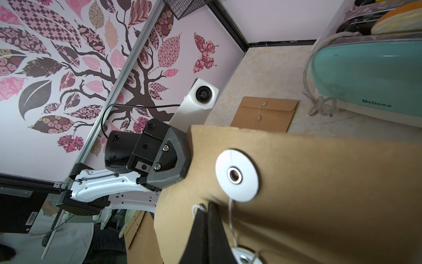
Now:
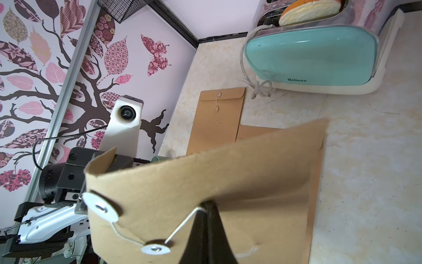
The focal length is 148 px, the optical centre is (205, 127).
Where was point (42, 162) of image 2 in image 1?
[93, 133]
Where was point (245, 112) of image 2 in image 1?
[293, 128]
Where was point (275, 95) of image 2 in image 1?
[337, 116]
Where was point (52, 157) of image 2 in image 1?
[101, 131]
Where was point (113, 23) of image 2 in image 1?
[173, 19]
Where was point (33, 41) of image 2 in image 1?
[107, 29]
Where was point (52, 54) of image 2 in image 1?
[119, 42]
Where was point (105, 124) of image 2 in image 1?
[148, 111]
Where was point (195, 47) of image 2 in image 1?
[244, 51]
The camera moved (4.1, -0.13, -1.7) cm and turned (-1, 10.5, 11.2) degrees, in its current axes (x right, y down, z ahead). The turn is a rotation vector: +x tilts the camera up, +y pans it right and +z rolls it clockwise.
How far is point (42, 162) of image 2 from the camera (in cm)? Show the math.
Match in image 1: (93, 133)
Lens distortion: small
With the camera's turn undone = (93, 133) rotated by (1, -10.5, -11.2) degrees = (47, 160)
Parallax in x = 47 - 42 = 5 px, too small to triangulate
Depth ≈ 55.9 cm
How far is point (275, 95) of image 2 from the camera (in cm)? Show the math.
Match in image 1: (337, 116)
Lens distortion: small
With the camera's turn undone = (337, 116) rotated by (1, -10.5, -11.2) degrees = (291, 95)
Parallax in x = 291 - 275 = 16 px
Pixels from centre = 291 - 205 = 86 px
Depth = (focal length * move right - pixels from centre * move ahead) / parallax = (148 * 4.1 - 86 * (-1.7)) / 16 = (606.8 - (-146.2)) / 16 = 753 / 16 = 47.1 cm
